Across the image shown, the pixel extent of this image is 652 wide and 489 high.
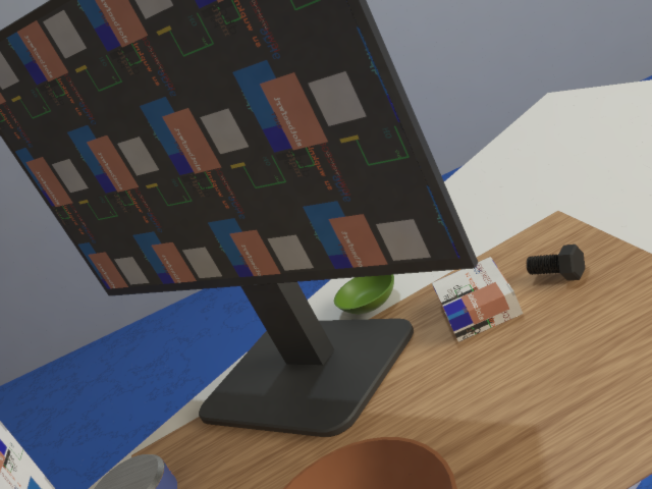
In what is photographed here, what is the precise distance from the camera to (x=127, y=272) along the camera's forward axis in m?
0.865

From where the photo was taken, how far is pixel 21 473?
45.0cm

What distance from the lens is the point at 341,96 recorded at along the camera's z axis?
0.551 metres

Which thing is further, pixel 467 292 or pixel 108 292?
pixel 108 292

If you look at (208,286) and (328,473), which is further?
(208,286)

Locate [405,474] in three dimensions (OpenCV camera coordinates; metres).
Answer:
(0.061, 0.175, 0.560)

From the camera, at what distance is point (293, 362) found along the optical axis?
2.660ft

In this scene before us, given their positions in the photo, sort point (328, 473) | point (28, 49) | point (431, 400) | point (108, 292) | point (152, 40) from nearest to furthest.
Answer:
point (328, 473)
point (152, 40)
point (431, 400)
point (28, 49)
point (108, 292)

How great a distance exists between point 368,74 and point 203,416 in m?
0.447

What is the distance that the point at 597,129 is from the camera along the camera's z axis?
1013 millimetres

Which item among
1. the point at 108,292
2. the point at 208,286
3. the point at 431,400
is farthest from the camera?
the point at 108,292

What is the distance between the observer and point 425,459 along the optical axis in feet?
1.779

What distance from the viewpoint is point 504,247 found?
84.9 centimetres

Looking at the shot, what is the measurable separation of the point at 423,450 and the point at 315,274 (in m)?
0.210

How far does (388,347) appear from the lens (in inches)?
29.80

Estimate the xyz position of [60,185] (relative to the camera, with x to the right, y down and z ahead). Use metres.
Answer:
(-0.300, -0.066, 0.832)

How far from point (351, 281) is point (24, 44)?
44.4cm

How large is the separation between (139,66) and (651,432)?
50.9 cm

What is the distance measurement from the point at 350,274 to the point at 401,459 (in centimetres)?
17.5

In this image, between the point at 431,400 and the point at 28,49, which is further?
the point at 28,49

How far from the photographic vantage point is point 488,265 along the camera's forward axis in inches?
30.36

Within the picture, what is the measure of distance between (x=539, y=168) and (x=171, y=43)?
22.26 inches

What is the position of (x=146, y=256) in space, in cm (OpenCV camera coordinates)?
(-20.2, 1.3, 82.4)
